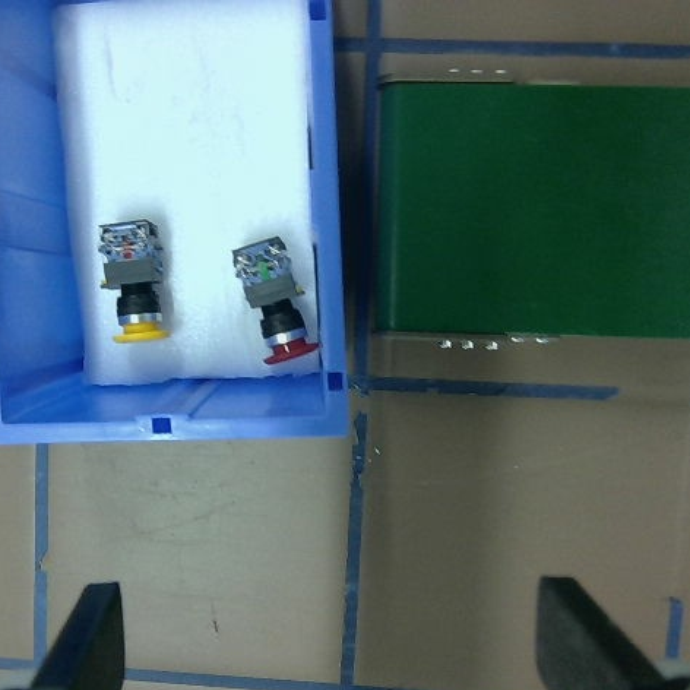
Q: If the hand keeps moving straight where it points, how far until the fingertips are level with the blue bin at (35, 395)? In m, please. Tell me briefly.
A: Roughly 0.253 meters.
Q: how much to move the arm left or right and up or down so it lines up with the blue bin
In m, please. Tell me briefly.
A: Just 0.158 meters left and 0.003 meters up.
